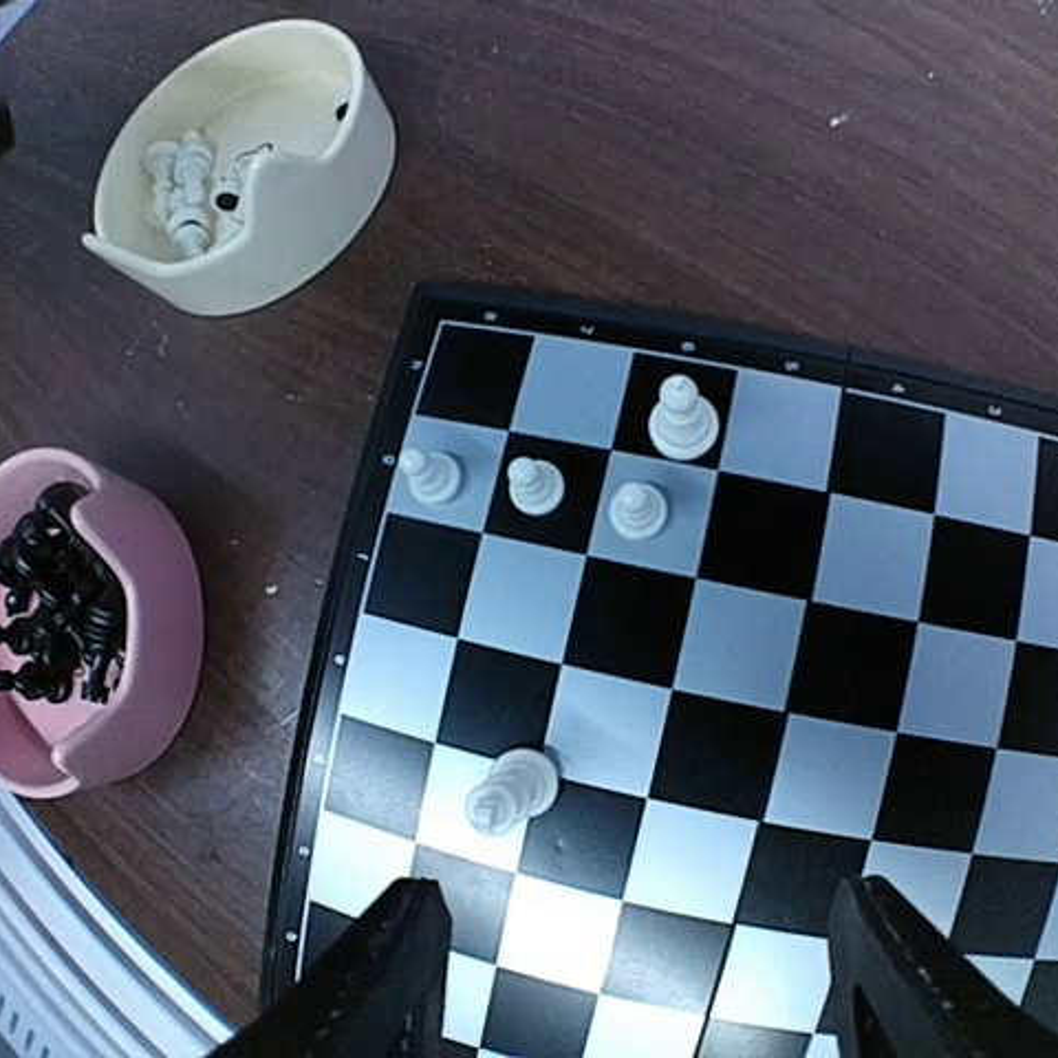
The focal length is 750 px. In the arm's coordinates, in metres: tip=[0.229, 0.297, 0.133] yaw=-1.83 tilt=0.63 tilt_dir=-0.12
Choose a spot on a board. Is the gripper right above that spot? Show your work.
Board: pixel (902, 649)
Going straight down, the gripper lands at: (677, 800)
Gap right in the image ≈ 0.064 m
Gap up in the image ≈ 0.040 m
Image right, in the arm's axes = (cos(yaw), sin(yaw)) = (cos(-1.83), sin(-1.83)) = (-0.256, -0.967)
Image up, in the arm's axes = (-sin(yaw), cos(yaw)) = (0.967, -0.256)
Move = gap right · image right + gap up · image up = 0.064 · (-0.256, -0.967) + 0.040 · (0.967, -0.256) = (0.022, -0.072) m
Goal = tip + move = (0.229, 0.297) + (0.022, -0.072) = (0.251, 0.225) m
Distance to move = √(0.022² + (-0.072)²) = 0.075 m
Lined up (within 0.02 m)? 0.075 ≥ 0.02, so no
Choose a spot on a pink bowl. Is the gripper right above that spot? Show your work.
Pink bowl: pixel (126, 726)
Going straight down, the gripper lands at: (677, 800)
Gap right in the image ≈ -0.172 m
Gap up in the image ≈ 0.013 m
Image right, in the arm's axes = (cos(yaw), sin(yaw)) = (cos(-1.83), sin(-1.83)) = (-0.256, -0.967)
Image up, in the arm's axes = (-sin(yaw), cos(yaw)) = (0.967, -0.256)
Move = gap right · image right + gap up · image up = -0.172 · (-0.256, -0.967) + 0.013 · (0.967, -0.256) = (0.057, 0.163) m
Goal = tip + move = (0.229, 0.297) + (0.057, 0.163) = (0.286, 0.460) m
Distance to move = √(0.057² + 0.163²) = 0.173 m
Lined up (within 0.02 m)? 0.173 ≥ 0.02, so no
